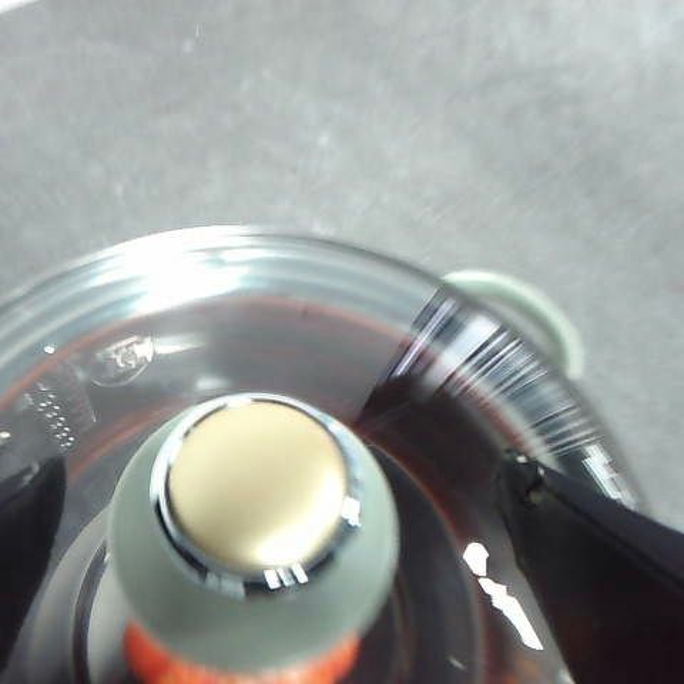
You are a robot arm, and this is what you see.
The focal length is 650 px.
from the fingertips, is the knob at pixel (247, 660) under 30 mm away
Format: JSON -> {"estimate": false}
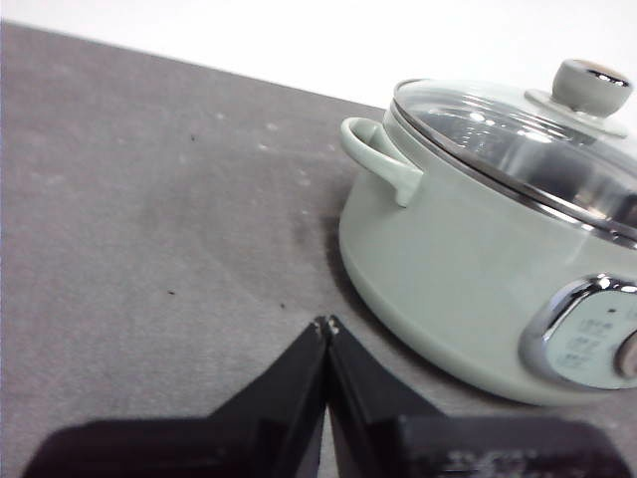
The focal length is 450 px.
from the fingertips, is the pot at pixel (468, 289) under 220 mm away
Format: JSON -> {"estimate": true}
